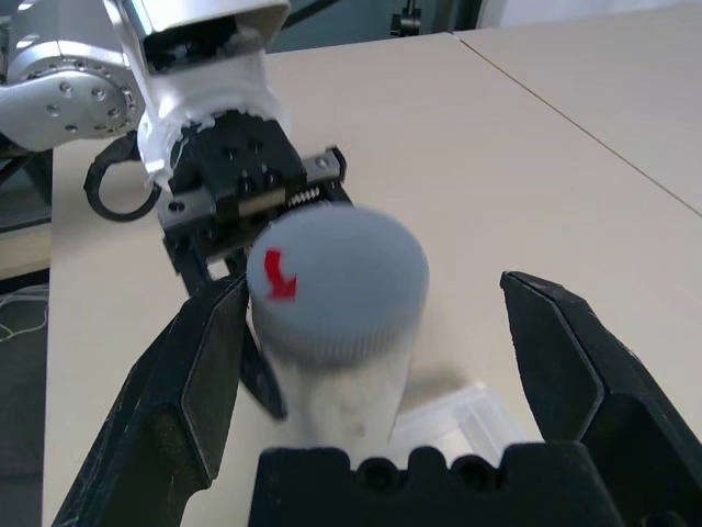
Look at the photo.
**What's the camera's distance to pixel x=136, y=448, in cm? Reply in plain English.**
Pixel x=136, y=448 sits 7.0 cm from the camera.

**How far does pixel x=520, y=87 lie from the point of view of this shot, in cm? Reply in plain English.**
In camera coordinates, pixel x=520, y=87 has a depth of 61.1 cm.

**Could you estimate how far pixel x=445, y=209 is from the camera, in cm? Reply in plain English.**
The z-distance from the camera to pixel x=445, y=209 is 42.1 cm.

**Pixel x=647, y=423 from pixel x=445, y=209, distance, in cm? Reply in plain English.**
Straight-line distance, pixel x=647, y=423 to pixel x=445, y=209: 36.2 cm.

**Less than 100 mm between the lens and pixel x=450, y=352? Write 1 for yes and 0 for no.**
0

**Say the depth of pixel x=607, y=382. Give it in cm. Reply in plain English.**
The camera is separated from pixel x=607, y=382 by 7.7 cm.

